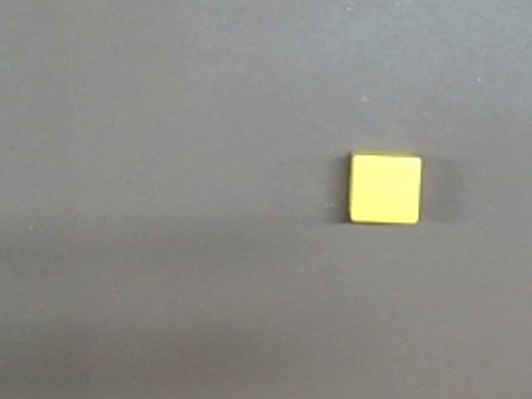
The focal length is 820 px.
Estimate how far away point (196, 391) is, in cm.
67.9
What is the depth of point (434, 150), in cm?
64.6
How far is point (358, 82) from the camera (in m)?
0.64
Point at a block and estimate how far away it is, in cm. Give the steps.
Position in the image: (385, 187)
Edge pixels: (344, 186), (424, 190)
Span in pixels = √((424 - 344)² + (190 - 186)²) = 80 px
Real span ≈ 6.0 cm
Distance = focal length × real span / span in pixels = 820 × 6.0 / 80 = 61.5 cm
